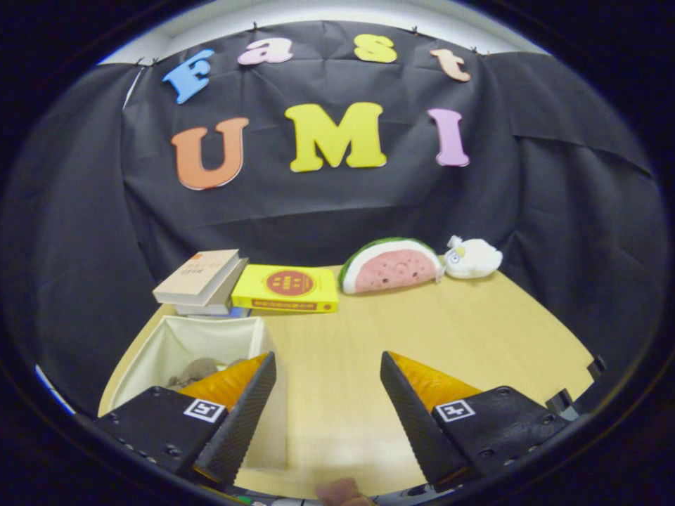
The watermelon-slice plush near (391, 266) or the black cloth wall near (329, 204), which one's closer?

the watermelon-slice plush

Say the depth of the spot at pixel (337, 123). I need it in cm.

71.4 cm

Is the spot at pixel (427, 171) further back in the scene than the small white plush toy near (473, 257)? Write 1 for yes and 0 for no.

1

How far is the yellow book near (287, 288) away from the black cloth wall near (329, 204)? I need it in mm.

422 mm

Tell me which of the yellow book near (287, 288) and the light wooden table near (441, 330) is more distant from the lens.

the yellow book

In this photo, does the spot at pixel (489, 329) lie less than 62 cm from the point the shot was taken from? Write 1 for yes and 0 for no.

1

